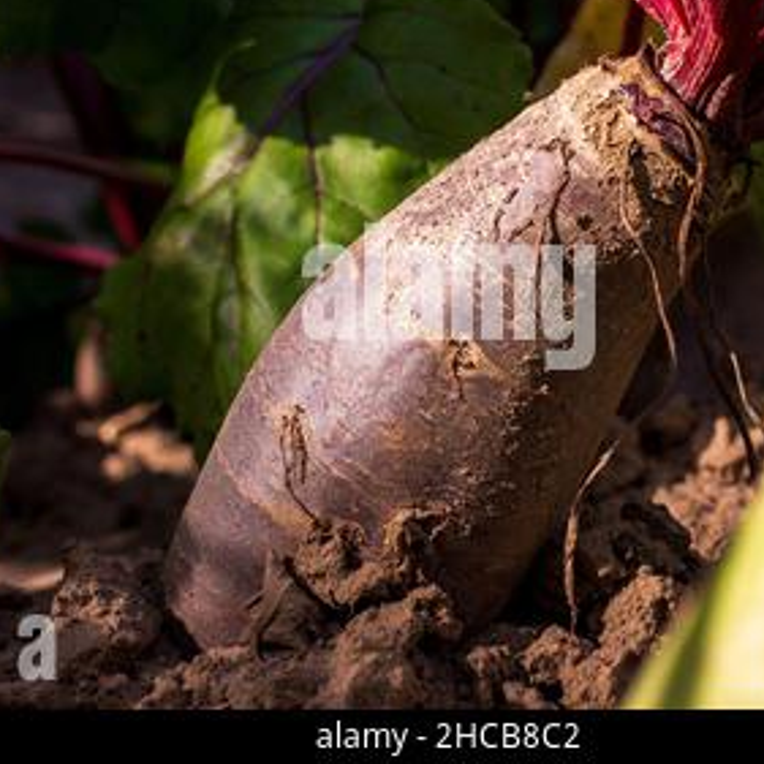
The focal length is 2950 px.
Question: For a two-finger grasp, how wide is the beet root vegetable at (460,390), in inches?
Answer: 2.2

Question: What distance separates the beet root vegetable at (460,390) from the camera, in inches?
Answer: 20.3

Question: How far is it from the thin root at (575,534) over to the beet root vegetable at (460,390), in inches?
Answer: 1.3

